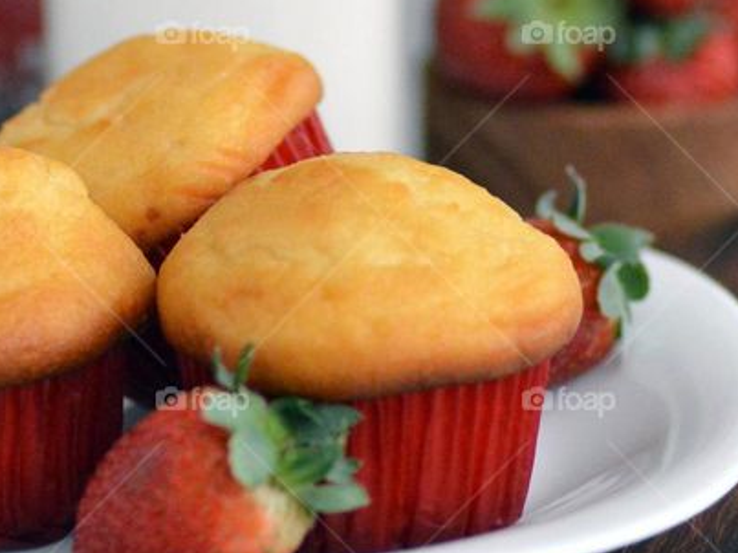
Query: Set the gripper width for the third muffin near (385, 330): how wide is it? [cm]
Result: 6.9 cm.
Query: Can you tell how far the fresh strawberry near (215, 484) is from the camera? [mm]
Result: 488 mm.
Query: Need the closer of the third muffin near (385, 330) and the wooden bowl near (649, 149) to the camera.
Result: The third muffin.
